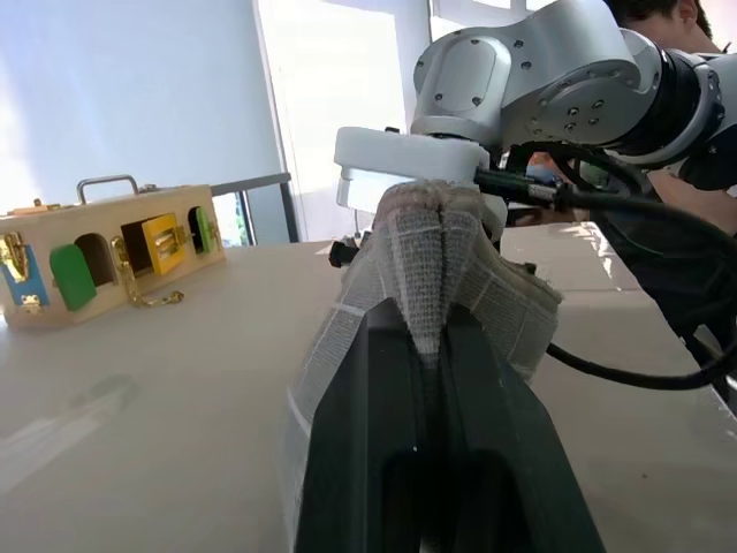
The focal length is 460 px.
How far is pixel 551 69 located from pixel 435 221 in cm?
17.8

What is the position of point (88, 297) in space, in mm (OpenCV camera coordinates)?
(-327, 23, 524)

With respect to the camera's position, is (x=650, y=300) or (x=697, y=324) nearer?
(x=650, y=300)

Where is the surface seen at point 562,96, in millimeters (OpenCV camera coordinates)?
(96, -91, 225)

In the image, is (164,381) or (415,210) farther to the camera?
(164,381)

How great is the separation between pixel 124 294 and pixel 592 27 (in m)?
0.574

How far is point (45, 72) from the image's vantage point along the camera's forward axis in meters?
0.861

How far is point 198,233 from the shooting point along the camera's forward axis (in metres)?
0.705

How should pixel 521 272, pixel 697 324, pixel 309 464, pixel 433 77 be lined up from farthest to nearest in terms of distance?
pixel 697 324 > pixel 433 77 > pixel 521 272 > pixel 309 464

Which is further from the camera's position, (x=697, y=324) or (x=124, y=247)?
(x=697, y=324)

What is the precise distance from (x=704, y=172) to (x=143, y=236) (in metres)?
0.618

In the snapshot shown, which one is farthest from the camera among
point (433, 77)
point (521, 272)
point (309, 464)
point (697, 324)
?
point (697, 324)

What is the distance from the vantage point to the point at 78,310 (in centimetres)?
51.6

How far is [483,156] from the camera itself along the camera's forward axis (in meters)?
0.185

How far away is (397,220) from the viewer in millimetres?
88

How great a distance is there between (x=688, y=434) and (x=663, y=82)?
0.180m

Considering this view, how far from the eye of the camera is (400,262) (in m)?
0.084

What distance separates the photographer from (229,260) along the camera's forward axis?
0.752 m

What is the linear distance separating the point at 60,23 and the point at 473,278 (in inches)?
44.46

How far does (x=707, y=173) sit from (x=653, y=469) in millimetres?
191

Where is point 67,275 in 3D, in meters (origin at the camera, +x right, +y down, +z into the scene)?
(-0.337, -0.003, 0.502)

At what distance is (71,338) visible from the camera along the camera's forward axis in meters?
0.474

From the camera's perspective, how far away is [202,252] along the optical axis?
2.352 feet
